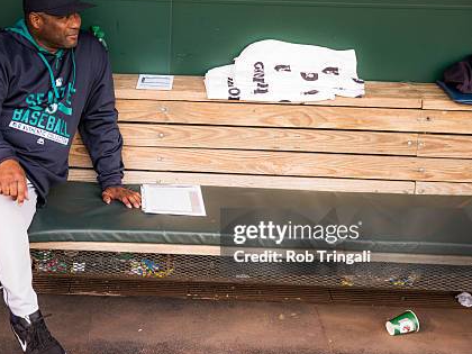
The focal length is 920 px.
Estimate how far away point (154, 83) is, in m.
4.383
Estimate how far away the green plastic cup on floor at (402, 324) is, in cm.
404.7
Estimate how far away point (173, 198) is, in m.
4.090
